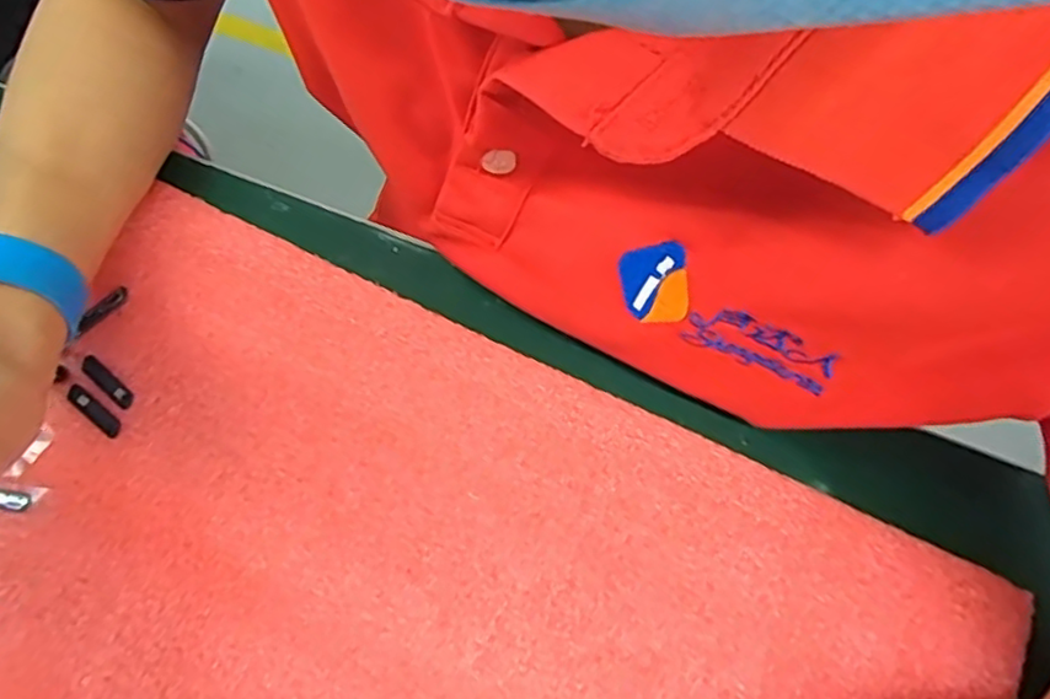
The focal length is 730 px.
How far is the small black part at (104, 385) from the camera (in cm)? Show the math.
Edge pixels: (83, 358), (131, 405)
Real size ≈ 2.6 cm
Size in the image = √((131 − 83)² + (405 − 358)²) = 67 px
Distance = focal length × real size / size in the image = 730 × 2.6 / 67 = 28.3 cm
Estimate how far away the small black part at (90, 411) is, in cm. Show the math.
Edge pixels: (68, 388), (119, 433)
Real size ≈ 2.5 cm
Size in the image = √((119 − 68)² + (433 − 388)²) = 68 px
Distance = focal length × real size / size in the image = 730 × 2.5 / 68 = 26.8 cm
